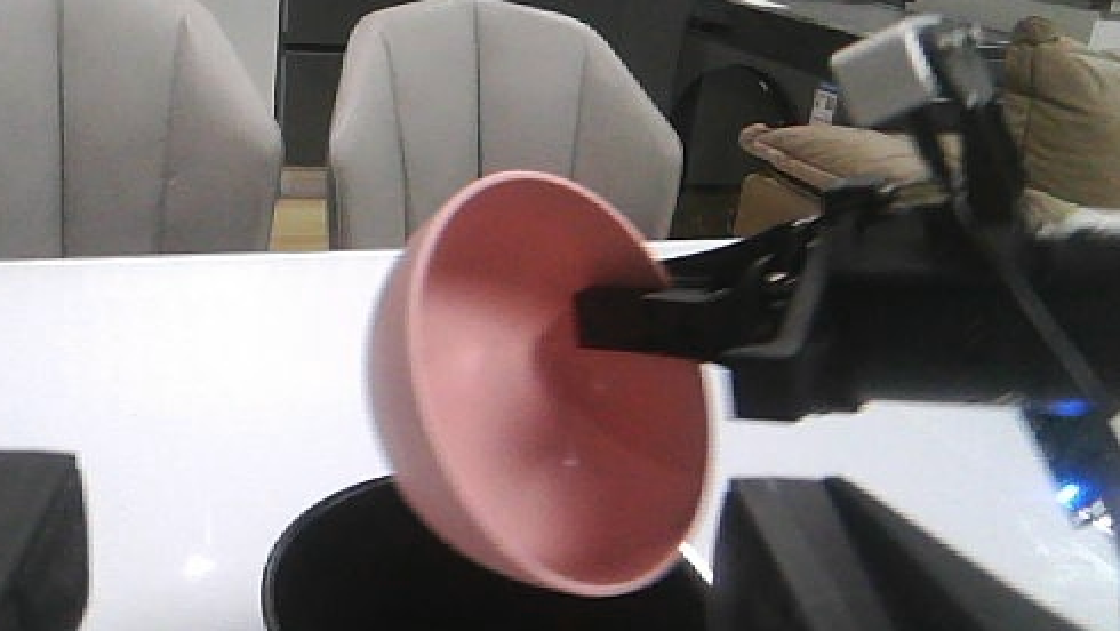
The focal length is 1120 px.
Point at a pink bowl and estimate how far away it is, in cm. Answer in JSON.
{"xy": [552, 456], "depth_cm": 39.2}
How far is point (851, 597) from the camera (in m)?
0.086
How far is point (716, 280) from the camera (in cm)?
37.5
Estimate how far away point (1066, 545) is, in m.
0.645
